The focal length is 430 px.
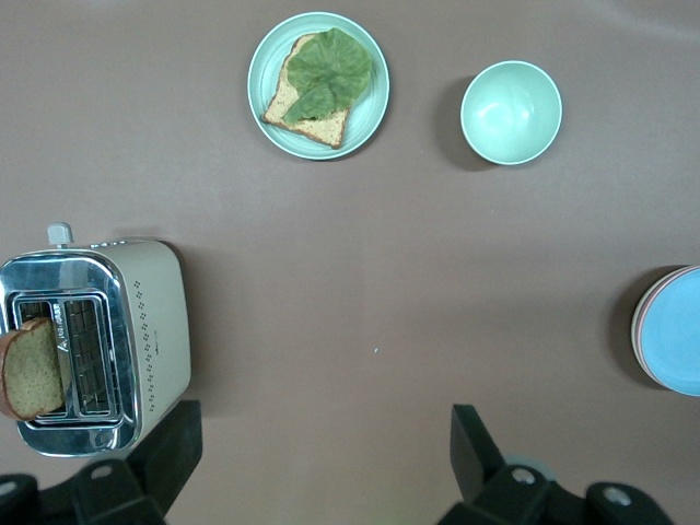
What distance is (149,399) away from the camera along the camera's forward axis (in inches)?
20.65

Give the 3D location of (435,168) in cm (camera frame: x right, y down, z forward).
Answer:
(12.2, -14.5, 62.7)

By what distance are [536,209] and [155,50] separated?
0.607 m

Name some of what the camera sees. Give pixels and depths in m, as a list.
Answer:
- blue plate [680,329]: 0.619 m

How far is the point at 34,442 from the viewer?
1.668 feet

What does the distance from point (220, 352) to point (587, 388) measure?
58.5 centimetres

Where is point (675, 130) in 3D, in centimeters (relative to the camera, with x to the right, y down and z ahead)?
(47.0, -19.9, 61.4)

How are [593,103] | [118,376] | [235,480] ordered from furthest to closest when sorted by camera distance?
[235,480]
[593,103]
[118,376]

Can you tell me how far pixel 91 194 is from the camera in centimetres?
64.0

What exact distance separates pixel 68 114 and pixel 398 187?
503 mm

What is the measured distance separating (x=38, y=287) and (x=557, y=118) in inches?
26.73

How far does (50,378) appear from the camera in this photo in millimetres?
492

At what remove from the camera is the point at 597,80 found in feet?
1.990

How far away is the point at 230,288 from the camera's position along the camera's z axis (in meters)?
0.656

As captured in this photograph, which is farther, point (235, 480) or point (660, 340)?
point (235, 480)

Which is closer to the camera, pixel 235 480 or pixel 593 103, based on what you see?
pixel 593 103

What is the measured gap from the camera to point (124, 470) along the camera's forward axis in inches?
4.34

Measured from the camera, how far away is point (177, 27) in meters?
0.607
